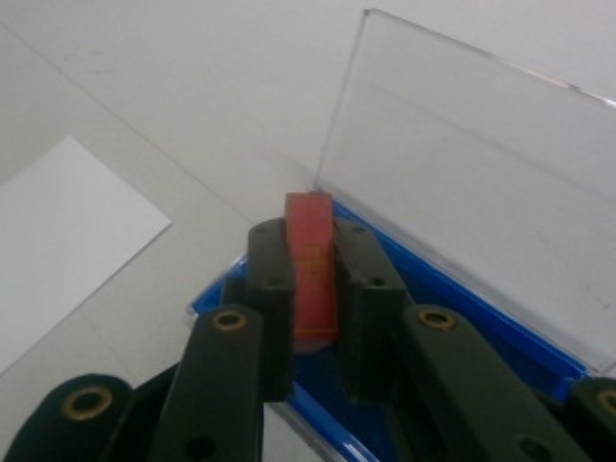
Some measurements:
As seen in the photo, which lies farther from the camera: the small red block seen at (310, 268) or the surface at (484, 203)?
The surface at (484, 203)
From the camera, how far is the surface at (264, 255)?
3.5in
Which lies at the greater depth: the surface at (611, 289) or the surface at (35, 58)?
The surface at (35, 58)
